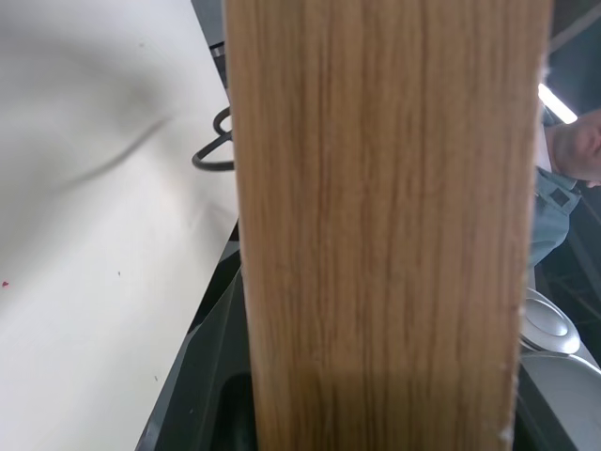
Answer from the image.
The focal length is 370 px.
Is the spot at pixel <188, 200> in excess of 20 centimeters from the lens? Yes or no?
yes
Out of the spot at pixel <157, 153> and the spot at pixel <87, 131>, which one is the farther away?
spot at pixel <157, 153>
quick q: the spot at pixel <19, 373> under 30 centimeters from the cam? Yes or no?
yes
